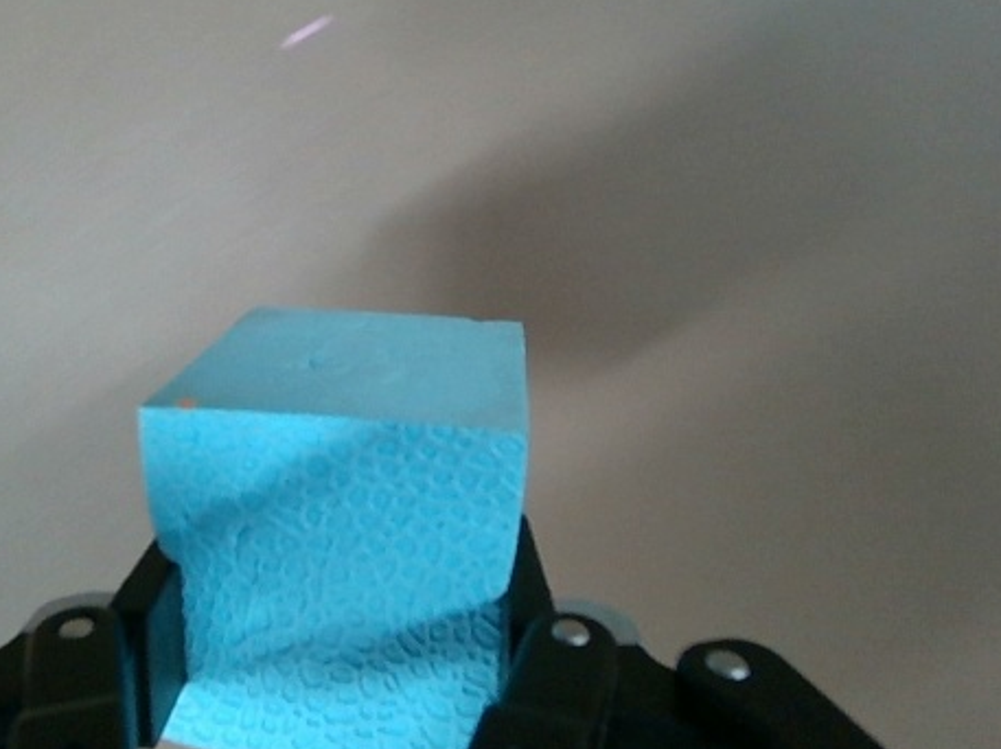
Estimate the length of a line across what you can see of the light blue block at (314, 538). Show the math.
True span ≈ 5.5 cm
Endpoints: (157, 528), (513, 552)
Span in the image = √((513 - 157)² + (552 - 528)²) = 357 px
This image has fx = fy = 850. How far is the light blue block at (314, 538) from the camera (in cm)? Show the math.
Distance = focal length · true span / span in the image = 850 · 5.5 / 357 = 13.1 cm
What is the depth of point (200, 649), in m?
0.13
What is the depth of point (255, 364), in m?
0.15
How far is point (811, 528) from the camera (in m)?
0.29
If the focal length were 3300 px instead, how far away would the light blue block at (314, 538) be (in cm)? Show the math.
Distance = focal length · true span / span in the image = 3300 · 5.5 / 357 = 50.8 cm
